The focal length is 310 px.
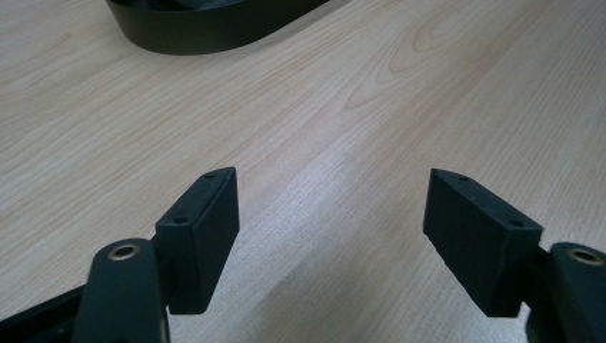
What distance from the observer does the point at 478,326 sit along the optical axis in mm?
112

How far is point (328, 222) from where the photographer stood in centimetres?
13.9

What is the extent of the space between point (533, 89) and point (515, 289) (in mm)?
164

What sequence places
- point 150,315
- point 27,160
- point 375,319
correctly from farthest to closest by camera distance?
point 27,160
point 375,319
point 150,315

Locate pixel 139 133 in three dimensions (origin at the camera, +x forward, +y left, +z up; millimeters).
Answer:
(176, 93, 22)

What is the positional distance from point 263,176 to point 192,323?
71mm

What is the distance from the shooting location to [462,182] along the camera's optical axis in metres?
0.087

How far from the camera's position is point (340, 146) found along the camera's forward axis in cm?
16.4

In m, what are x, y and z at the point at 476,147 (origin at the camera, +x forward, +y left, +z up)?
(0.159, -0.089, 0.012)

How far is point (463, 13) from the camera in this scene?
23.6 centimetres

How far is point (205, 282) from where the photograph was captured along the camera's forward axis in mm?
72

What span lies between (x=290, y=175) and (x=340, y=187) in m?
0.026

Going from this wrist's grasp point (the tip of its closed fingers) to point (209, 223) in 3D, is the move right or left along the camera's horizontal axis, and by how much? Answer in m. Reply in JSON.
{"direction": "left", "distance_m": 0.032}

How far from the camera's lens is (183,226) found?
0.067 m

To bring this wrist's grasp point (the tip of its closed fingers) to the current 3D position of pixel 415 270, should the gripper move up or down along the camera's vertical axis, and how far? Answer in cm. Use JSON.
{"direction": "down", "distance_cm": 3.2}

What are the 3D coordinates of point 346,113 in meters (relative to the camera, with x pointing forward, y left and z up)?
(0.178, -0.025, 0.033)

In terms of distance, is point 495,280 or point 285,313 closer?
point 495,280

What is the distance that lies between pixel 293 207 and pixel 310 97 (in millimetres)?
76

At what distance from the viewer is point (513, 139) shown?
16.2 cm

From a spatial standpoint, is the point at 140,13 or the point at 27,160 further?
the point at 140,13

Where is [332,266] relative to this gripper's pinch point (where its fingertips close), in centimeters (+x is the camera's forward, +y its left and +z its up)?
(1.3, -0.2, -3.1)

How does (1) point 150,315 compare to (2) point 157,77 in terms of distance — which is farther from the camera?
(2) point 157,77

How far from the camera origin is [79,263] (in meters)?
0.132

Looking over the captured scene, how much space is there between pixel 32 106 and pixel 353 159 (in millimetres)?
202

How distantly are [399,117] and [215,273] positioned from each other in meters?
0.134

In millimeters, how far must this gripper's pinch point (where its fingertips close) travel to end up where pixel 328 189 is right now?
35

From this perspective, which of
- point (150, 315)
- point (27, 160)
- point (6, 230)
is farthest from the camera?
point (27, 160)
